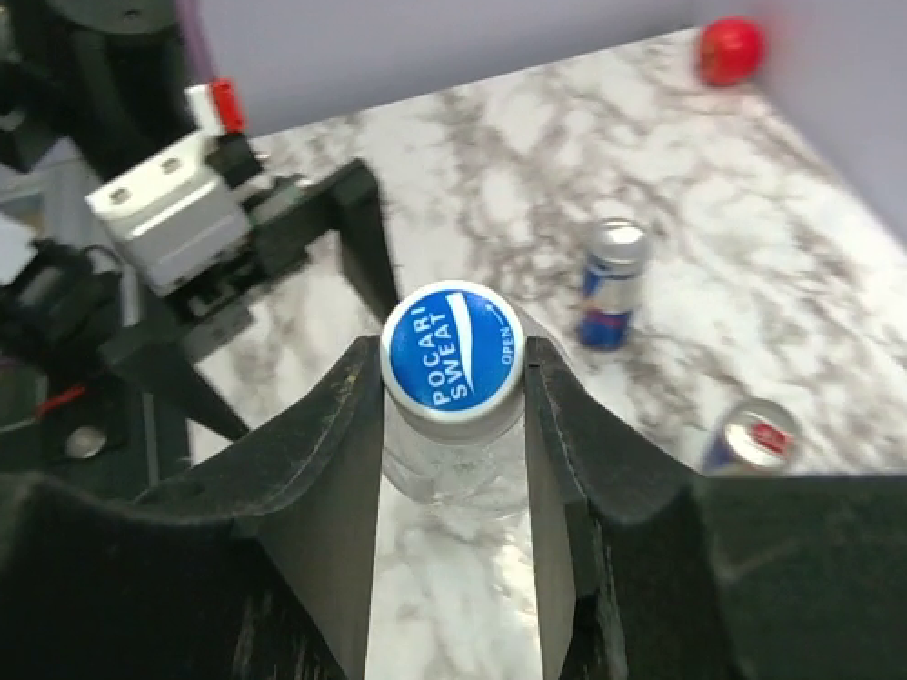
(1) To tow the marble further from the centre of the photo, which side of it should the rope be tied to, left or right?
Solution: right
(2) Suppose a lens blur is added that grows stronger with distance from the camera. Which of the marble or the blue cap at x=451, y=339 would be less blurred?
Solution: the blue cap
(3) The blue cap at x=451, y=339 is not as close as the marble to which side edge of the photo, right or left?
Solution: right
